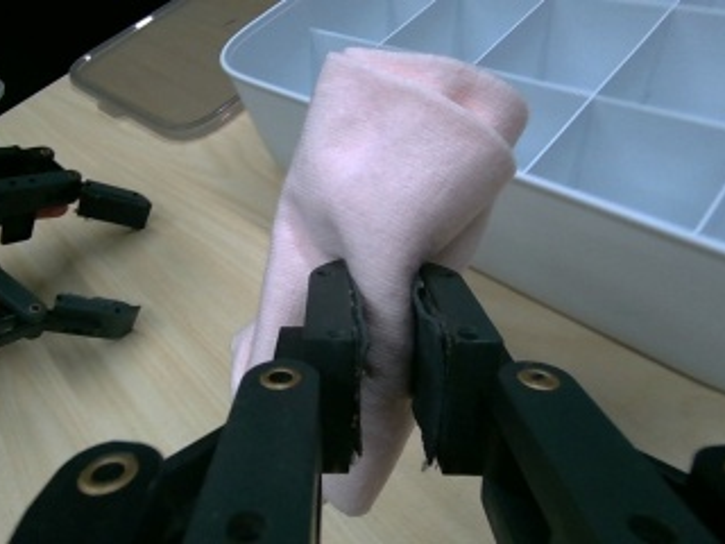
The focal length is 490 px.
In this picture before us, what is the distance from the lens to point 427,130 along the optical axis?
0.083 meters

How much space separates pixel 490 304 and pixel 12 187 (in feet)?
0.829

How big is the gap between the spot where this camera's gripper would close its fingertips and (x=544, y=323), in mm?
131

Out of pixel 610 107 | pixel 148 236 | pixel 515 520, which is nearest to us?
pixel 515 520

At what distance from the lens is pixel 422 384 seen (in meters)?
0.084

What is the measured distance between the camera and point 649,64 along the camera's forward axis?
0.844 feet

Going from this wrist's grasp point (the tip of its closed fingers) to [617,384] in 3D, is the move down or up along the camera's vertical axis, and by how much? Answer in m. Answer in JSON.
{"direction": "down", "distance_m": 0.036}

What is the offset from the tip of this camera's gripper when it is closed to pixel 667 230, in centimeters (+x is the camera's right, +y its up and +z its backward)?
(8.1, 2.0, -2.7)

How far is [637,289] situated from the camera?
6.63 inches

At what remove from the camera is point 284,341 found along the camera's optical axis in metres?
0.082

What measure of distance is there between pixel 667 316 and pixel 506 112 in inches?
4.73

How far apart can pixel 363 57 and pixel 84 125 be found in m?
0.409

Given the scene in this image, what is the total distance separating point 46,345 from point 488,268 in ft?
0.799

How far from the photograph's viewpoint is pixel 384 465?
10.1 centimetres

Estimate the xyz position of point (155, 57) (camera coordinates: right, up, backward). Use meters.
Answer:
(-0.197, 0.204, -0.457)

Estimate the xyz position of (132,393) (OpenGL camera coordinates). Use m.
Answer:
(-0.115, -0.061, -0.240)

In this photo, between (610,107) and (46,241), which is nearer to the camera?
(610,107)

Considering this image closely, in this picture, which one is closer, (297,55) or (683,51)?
(683,51)

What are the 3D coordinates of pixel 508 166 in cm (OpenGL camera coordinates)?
(2.5, 1.8, -8.6)

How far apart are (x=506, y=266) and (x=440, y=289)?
0.460ft

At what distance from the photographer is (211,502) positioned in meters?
0.047

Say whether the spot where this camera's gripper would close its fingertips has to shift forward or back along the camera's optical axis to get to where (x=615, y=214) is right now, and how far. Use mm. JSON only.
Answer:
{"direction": "forward", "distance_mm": 35}

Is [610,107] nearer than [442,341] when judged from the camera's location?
No

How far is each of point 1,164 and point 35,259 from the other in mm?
81

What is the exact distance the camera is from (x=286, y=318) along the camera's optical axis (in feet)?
0.332

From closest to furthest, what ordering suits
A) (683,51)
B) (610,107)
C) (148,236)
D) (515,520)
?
(515,520), (610,107), (683,51), (148,236)

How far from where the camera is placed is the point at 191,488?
6.1 cm
